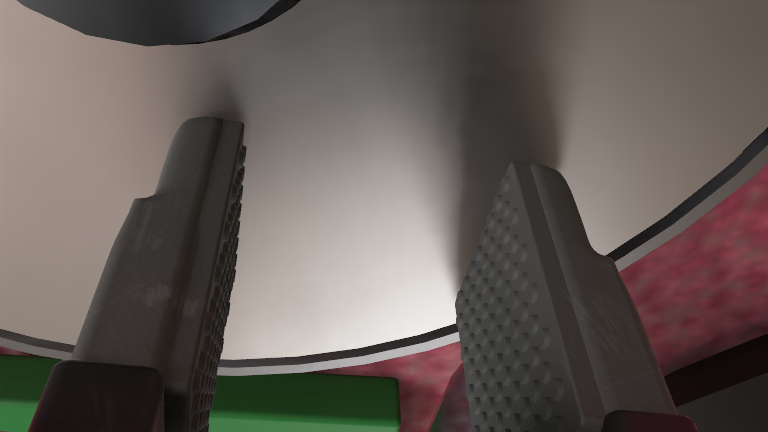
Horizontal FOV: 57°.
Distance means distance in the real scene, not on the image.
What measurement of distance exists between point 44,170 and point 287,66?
48mm

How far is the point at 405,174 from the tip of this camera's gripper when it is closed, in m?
0.01

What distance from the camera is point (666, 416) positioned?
8.4 cm

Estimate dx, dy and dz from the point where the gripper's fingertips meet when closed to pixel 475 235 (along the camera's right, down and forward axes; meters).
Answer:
(0.021, 0.003, 0.003)

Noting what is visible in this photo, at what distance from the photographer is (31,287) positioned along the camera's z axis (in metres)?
0.14

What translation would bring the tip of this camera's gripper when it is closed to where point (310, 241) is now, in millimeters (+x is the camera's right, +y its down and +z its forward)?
(-10, 4, 3)

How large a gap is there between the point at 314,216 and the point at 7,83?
54 millimetres

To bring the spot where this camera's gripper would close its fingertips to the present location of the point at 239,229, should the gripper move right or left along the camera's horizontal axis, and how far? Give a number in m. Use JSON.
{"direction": "left", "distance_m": 0.023}

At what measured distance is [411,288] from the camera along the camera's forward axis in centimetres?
14.4

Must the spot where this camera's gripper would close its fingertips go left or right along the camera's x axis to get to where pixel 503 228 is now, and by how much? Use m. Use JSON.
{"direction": "right", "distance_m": 0.024}

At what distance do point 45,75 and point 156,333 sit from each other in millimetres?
53

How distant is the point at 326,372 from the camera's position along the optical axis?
22.4 centimetres

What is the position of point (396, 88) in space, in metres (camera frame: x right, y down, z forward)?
(0.002, -0.020, 0.113)

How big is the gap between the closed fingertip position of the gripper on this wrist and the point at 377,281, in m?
0.02

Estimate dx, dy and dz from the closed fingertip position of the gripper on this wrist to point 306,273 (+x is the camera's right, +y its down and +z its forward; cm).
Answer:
(-1.1, 1.0, 0.9)

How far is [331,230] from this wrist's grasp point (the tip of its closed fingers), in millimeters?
6

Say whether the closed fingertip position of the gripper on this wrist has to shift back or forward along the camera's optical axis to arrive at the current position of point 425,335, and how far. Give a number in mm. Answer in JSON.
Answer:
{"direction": "forward", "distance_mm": 25}

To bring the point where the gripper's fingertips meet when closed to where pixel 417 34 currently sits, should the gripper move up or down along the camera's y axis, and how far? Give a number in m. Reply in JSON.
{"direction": "up", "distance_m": 0.029}

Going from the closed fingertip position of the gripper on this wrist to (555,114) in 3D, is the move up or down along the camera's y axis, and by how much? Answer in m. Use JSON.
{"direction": "up", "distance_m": 0.018}

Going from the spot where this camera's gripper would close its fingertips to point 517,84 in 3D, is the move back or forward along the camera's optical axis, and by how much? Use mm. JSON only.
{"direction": "back", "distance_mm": 18}
